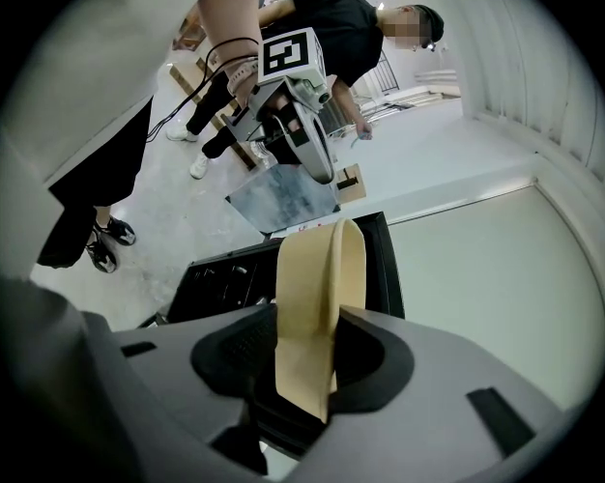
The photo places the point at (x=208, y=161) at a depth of 94.6 cm.
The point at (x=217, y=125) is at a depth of 103.5 cm.
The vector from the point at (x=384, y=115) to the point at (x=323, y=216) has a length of 255.4 cm.
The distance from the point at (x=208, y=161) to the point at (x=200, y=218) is 46.8 cm.
